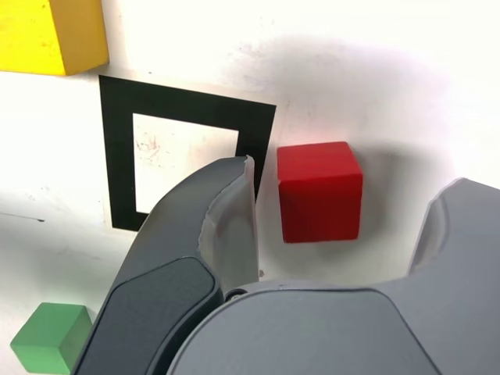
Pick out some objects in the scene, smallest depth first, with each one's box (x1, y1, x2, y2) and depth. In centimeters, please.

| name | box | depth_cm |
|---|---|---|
| yellow block | [0, 0, 109, 75] | 11.7 |
| green cube | [10, 302, 92, 374] | 23.9 |

